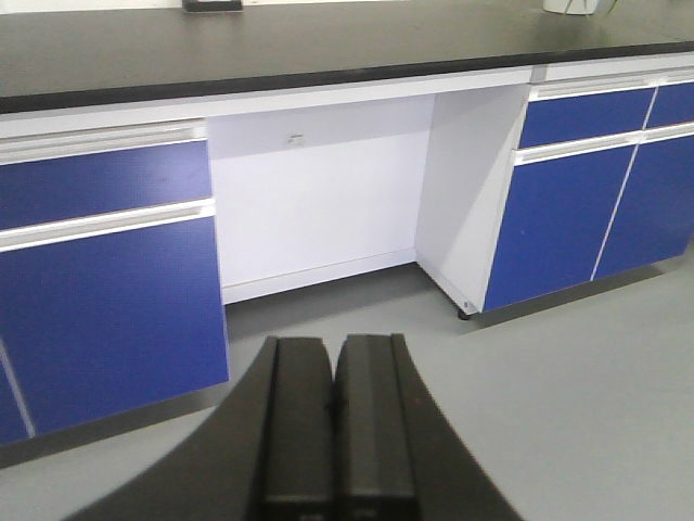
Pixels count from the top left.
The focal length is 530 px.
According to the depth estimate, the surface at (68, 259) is 91.7 centimetres from the camera.
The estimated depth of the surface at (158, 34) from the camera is 112.8 centimetres.
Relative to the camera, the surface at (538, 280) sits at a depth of 147.8 centimetres.
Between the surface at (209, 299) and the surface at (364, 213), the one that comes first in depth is the surface at (209, 299).
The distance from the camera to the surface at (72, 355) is 100.4 centimetres.
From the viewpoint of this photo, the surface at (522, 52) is 105.6 centimetres away.
